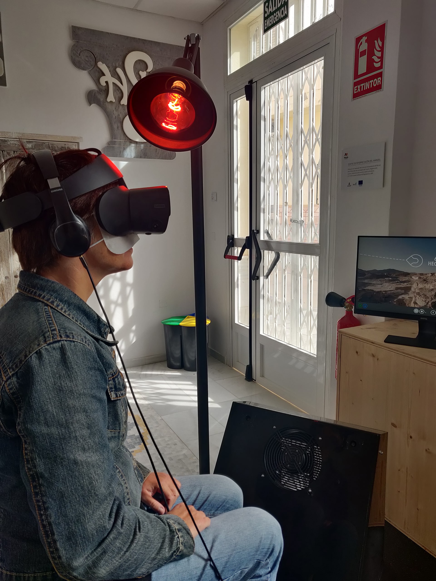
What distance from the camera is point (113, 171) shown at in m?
0.94

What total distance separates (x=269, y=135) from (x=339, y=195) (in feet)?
3.11

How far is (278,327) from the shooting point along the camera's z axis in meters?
3.18

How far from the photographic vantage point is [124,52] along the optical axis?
350cm

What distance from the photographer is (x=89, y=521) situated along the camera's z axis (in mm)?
687

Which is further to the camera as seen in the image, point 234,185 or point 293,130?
point 234,185

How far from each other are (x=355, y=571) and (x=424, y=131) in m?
1.90

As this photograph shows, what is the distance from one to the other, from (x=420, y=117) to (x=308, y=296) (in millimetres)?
1243

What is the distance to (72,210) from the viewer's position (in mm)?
881

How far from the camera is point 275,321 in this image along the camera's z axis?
3219 millimetres

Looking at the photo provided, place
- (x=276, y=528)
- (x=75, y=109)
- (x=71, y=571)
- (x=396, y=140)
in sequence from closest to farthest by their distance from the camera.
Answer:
(x=71, y=571) → (x=276, y=528) → (x=396, y=140) → (x=75, y=109)

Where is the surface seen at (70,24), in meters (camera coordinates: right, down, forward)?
(-1.16, -2.09, 3.29)

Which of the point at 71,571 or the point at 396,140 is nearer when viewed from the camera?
the point at 71,571

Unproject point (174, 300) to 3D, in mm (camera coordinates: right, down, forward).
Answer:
(-421, 94, 4074)

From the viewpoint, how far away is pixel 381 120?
2088 millimetres

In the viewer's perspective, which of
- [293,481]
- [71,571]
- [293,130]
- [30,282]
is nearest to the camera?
[71,571]

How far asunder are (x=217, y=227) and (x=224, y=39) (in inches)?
61.3

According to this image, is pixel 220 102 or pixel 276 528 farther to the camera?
pixel 220 102

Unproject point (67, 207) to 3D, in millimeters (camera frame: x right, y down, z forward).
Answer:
(-301, -166, 837)

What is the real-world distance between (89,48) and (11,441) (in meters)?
3.49

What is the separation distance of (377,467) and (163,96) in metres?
1.22

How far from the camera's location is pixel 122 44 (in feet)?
11.4

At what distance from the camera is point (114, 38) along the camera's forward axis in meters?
3.45
